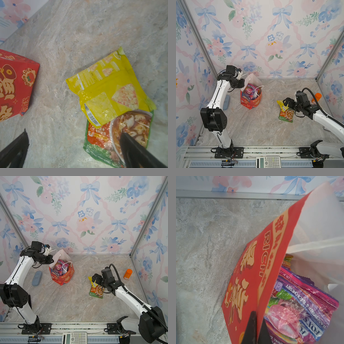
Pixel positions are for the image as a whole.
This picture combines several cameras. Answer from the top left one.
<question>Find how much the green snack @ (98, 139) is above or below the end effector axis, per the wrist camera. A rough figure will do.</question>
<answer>I'd say 10 cm down.</answer>
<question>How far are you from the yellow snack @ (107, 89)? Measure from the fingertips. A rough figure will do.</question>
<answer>About 10 cm.</answer>
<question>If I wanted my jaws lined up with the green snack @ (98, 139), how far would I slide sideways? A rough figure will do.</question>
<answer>Roughly 5 cm right for the green snack @ (98, 139).</answer>
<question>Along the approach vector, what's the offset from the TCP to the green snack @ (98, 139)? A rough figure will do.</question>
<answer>Looks like 7 cm.</answer>
